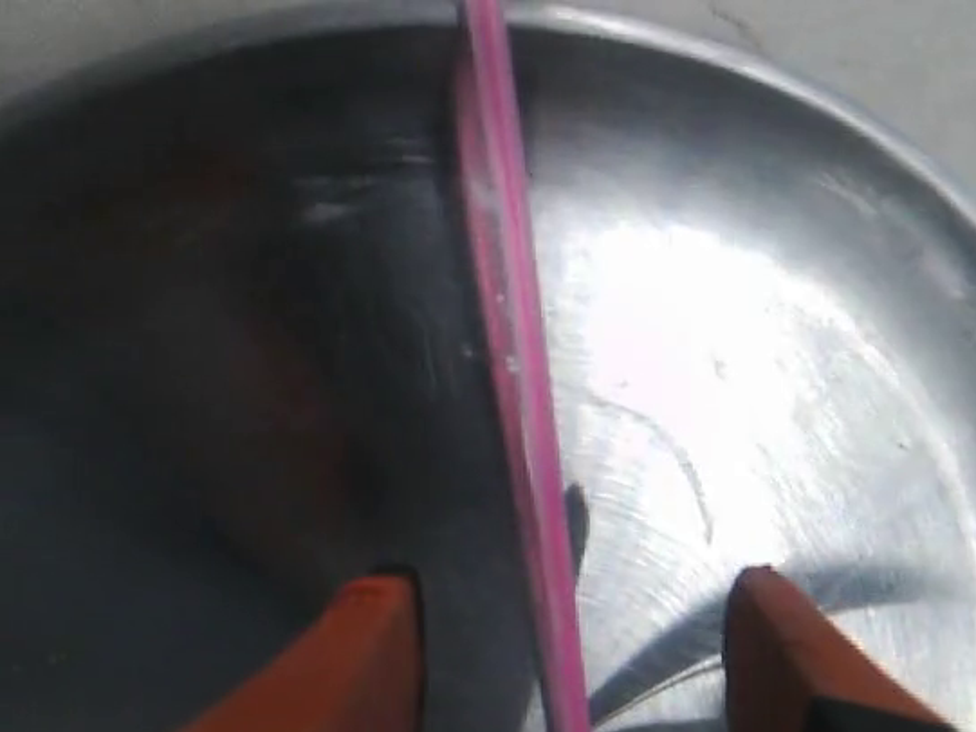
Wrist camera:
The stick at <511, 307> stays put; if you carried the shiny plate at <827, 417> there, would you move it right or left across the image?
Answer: Left
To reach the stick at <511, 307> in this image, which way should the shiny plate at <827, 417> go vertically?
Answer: Up
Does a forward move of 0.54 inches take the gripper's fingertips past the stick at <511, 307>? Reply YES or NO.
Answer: NO
